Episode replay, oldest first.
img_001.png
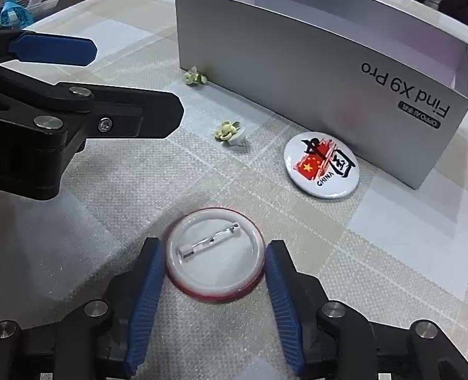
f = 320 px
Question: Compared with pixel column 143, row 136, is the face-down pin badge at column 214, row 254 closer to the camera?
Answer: No.

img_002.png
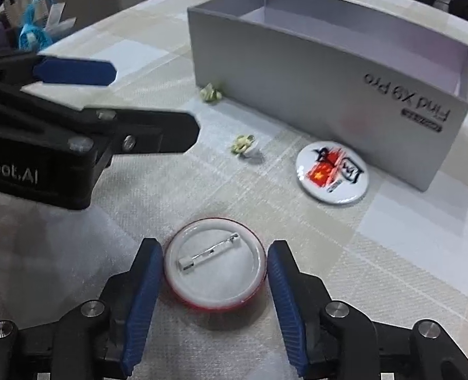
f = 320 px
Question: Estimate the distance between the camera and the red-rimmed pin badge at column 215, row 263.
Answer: Approximately 12.2 cm.

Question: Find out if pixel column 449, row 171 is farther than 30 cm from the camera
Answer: No.

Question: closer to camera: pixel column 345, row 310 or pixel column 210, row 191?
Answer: Pixel column 345, row 310.

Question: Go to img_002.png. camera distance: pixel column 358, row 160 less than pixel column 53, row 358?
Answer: No.

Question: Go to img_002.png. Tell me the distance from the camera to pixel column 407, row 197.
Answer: Approximately 16.1 cm.

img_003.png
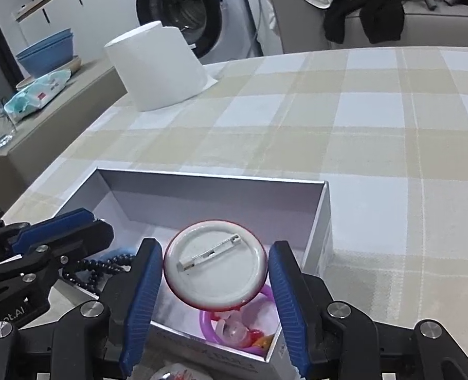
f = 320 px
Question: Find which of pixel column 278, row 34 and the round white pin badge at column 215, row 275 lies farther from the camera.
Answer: Pixel column 278, row 34.

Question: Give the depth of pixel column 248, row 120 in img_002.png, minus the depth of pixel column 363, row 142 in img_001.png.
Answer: 4.2 cm.

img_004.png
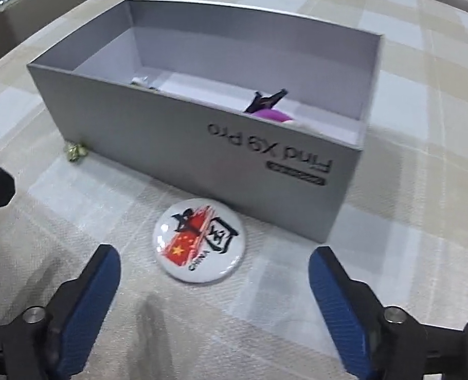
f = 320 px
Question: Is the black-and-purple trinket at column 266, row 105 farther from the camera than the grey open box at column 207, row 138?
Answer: Yes.

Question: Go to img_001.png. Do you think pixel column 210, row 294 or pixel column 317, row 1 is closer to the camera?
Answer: Pixel column 210, row 294.

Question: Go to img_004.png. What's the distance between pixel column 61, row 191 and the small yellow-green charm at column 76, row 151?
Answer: Approximately 2.9 cm.

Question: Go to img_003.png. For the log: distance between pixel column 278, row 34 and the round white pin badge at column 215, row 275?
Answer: Approximately 119.6 cm.

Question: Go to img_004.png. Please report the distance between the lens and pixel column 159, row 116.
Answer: Approximately 12.7 cm.

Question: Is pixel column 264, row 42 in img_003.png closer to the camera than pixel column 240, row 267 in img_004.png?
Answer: No.

